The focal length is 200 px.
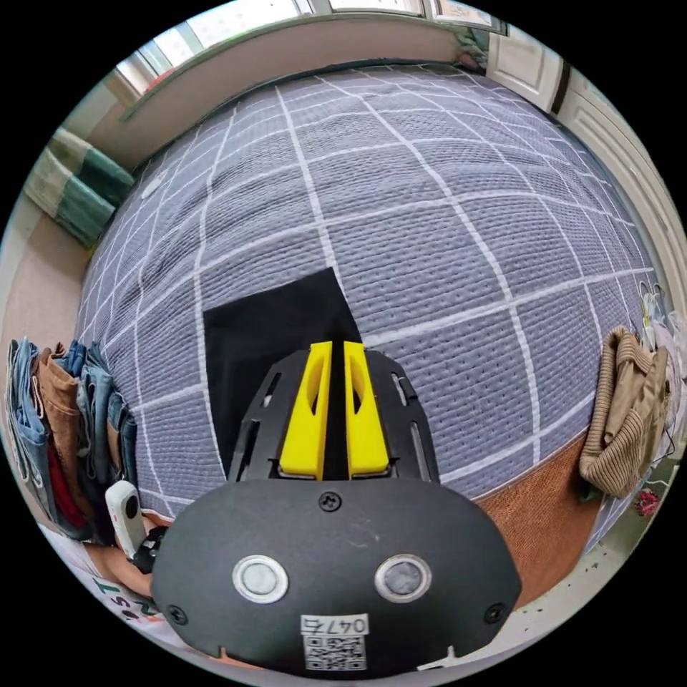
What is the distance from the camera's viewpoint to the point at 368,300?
14.7 centimetres

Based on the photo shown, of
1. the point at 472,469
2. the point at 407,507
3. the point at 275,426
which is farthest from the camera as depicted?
the point at 472,469

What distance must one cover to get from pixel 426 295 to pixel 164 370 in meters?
0.262

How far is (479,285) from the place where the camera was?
13.4 centimetres

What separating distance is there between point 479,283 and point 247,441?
181mm

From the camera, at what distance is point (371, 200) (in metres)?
0.156

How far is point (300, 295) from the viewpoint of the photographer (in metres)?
0.155

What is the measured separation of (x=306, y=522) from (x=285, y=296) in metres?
0.151

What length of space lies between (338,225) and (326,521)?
0.630 feet

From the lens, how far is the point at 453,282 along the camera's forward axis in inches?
5.41

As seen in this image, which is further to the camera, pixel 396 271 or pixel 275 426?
pixel 396 271

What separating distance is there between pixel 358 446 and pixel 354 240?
0.501 ft

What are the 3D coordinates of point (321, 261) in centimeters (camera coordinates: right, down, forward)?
(-2.0, -7.3, 15.7)

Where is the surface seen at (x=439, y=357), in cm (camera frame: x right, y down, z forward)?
(6.6, 0.6, 13.5)

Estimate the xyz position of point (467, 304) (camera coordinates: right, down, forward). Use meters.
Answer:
(0.092, -0.034, 0.134)

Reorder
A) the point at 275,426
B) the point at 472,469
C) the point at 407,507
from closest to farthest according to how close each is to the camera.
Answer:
the point at 407,507, the point at 275,426, the point at 472,469

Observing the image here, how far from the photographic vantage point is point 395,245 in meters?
0.148

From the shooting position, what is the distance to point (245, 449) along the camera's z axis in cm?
6.2

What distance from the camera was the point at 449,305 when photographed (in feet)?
0.449

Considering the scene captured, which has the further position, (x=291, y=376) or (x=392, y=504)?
(x=291, y=376)

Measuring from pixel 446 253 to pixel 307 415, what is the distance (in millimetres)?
157

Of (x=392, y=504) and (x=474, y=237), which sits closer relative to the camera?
(x=392, y=504)

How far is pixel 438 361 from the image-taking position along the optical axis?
5.30 inches
